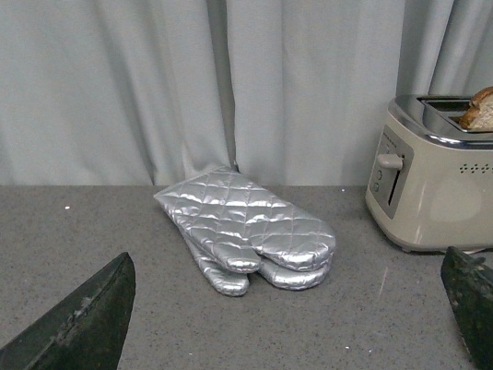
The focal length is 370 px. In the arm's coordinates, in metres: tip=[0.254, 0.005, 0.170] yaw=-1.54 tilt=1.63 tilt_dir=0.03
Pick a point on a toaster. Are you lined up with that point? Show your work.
Toaster: at (449, 184)
Where the gripper would land if lowered straight down: below the picture
Gap right in the picture ≈ 0.240 m
Gap up in the picture ≈ 0.326 m
Picture right, in the arm's axes = (cos(yaw), sin(yaw)) = (cos(-1.54), sin(-1.54)) = (0.031, -1.000)
Picture up, in the arm's axes = (-sin(yaw), cos(yaw)) = (1.000, 0.031)
Move = gap right × picture right + gap up × picture up = 0.240 × (0.031, -1.000) + 0.326 × (1.000, 0.031) = (0.333, -0.230) m
Target = tip + move = (0.254, 0.005) + (0.333, -0.230) = (0.587, -0.225) m
Distance to move = √(0.333² + (-0.230)²) = 0.405 m
Lined up (within 0.02 m)? 0.405 ≥ 0.02, so no
